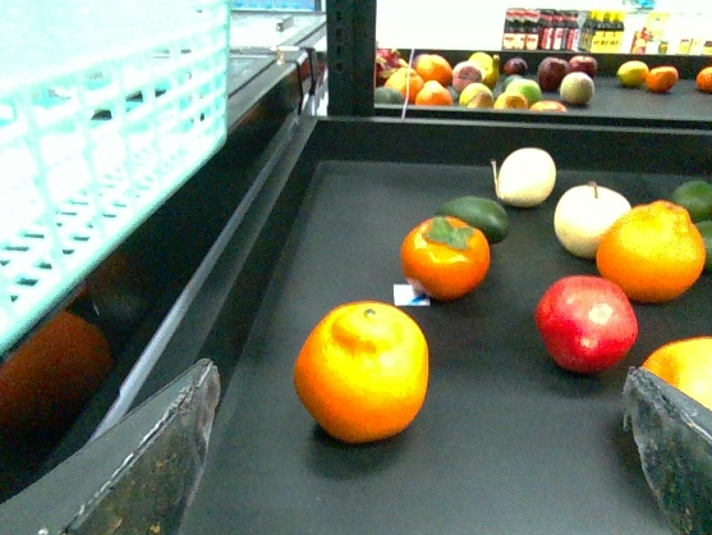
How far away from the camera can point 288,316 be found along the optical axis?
534 millimetres

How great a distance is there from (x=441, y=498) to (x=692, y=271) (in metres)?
0.35

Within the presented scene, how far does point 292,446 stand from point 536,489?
7.17 inches

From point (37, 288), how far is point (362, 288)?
1.305ft

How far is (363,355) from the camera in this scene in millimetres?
356

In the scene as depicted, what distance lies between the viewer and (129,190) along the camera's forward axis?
0.28 metres

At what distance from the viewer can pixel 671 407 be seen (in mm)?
84

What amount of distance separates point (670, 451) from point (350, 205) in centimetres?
69.2

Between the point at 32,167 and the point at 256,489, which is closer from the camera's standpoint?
the point at 32,167

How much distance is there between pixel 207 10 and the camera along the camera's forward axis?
13.61 inches

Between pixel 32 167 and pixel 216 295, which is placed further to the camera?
pixel 216 295

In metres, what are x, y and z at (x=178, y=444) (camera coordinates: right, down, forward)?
(-0.029, 0.029, 0.084)

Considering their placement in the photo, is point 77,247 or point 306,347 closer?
point 77,247

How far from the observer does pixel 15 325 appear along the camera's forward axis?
19.7cm

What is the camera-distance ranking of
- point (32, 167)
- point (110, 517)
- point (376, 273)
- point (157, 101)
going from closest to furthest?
1. point (110, 517)
2. point (32, 167)
3. point (157, 101)
4. point (376, 273)

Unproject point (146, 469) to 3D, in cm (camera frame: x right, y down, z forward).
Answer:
(-3.1, 3.0, 7.6)

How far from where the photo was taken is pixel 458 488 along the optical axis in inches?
14.11

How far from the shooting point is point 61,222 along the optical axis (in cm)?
22.2

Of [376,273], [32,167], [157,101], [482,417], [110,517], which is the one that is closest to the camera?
[110,517]

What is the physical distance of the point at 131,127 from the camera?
272 mm

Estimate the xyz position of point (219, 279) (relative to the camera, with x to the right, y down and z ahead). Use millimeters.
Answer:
(-116, 10, 440)

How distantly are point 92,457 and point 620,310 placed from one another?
1.420ft

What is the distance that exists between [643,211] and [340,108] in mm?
553
